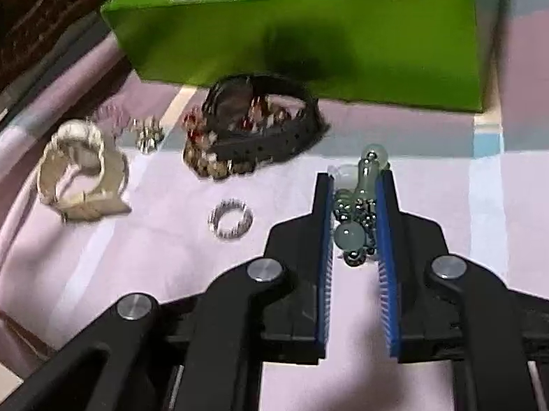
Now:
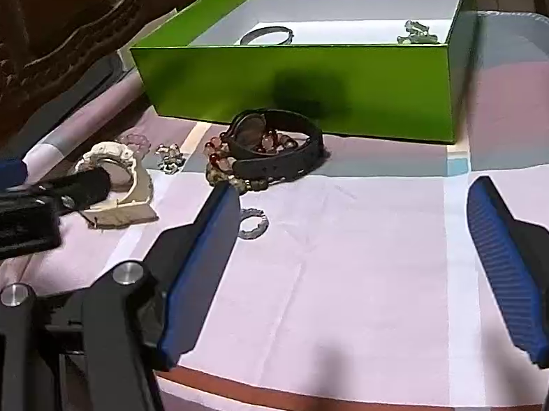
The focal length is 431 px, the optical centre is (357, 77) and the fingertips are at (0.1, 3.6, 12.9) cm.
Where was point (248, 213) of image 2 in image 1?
[228, 206]
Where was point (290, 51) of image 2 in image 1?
[285, 2]
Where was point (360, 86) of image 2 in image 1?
[369, 40]
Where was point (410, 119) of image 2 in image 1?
[428, 81]
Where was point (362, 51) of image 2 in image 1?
out of view
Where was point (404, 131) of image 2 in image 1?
[421, 96]
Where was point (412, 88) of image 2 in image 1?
[430, 43]
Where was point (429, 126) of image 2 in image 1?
[452, 90]
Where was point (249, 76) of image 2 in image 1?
[239, 32]
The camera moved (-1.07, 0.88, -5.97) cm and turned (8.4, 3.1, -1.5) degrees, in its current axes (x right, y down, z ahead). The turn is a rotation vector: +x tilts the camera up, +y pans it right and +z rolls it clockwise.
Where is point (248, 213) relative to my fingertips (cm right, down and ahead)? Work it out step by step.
In image 1: (228, 206)
Lens distortion: significant, but it mostly cancels in the depth
Without the rotation = (228, 206) rotated by (-8.4, -3.1, 1.5) degrees = (189, 278)
Parallax in y = 278 - 213 = 65 px
Pixels from centre = 278 - 77 = 201 px
Depth = (focal length · move down - pixels from centre · move ahead) / parallax = (431 · 0.88 - 201 · (-5.97)) / 65 = (379.28 - (-1199.97)) / 65 = 1579.25 / 65 = 24.3 cm
Right of the camera ≈ -6.5 cm
Down from the camera ≈ 8.2 cm
Offset = (right, down, depth) - fingertips = (-6.5, 8.2, 24.3) - (0.1, 3.6, 12.9) = (-6.6, 4.6, 11.4) cm
Would the fingertips close on that exact spot? no
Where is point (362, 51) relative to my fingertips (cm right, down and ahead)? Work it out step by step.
In image 1: out of view, so can't triangulate
Depth ≈ 26.4 cm
Right of the camera = (x - centre x) · depth / focal length = (362 - 357) · 26.4 / 431 = 0.3 cm
Down from the camera = (y - centre y) · depth / focal length = (51 - 77) · 26.4 / 431 = -1.6 cm
Offset = (right, down, depth) - fingertips = (0.3, -1.6, 26.4) - (0.1, 3.6, 12.9) = (0.2, -5.2, 13.5) cm
Would the fingertips close on that exact spot? no
